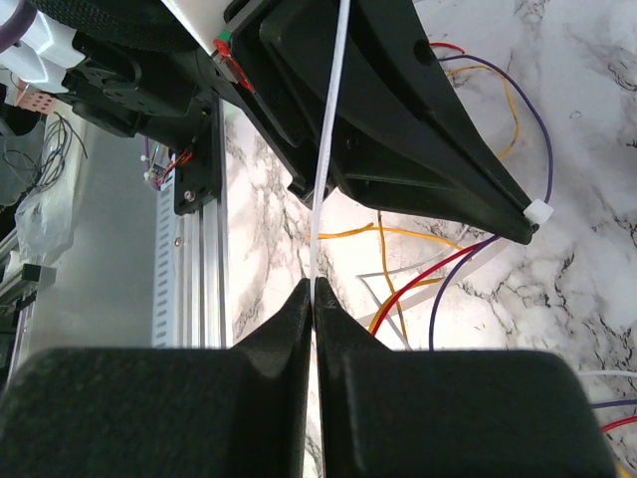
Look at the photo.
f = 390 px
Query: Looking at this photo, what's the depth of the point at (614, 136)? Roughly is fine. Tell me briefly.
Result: 7 inches.
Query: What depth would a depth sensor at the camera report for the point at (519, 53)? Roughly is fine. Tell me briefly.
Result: Around 9 inches.
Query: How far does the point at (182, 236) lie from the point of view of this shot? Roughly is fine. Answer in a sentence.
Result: It's roughly 16 inches from the lens.
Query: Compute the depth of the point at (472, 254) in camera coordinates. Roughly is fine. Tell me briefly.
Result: 9 inches, roughly.
